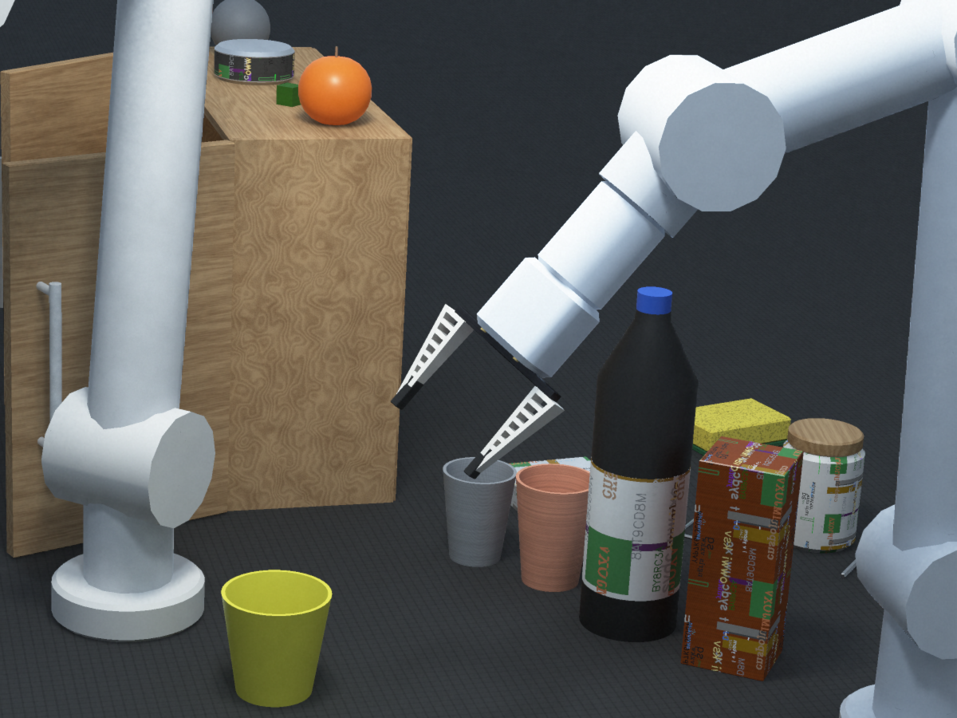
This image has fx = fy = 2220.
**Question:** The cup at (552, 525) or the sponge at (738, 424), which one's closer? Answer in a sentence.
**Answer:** The cup is closer to the camera.

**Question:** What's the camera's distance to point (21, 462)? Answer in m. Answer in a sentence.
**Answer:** I'd say 2.03 metres.

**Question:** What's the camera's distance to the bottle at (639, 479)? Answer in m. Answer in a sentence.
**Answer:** The depth is 1.92 metres.

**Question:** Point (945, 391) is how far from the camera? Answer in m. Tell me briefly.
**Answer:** Maybe 1.66 metres.

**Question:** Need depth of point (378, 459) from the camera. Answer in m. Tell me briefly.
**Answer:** Roughly 2.23 metres from the viewpoint.

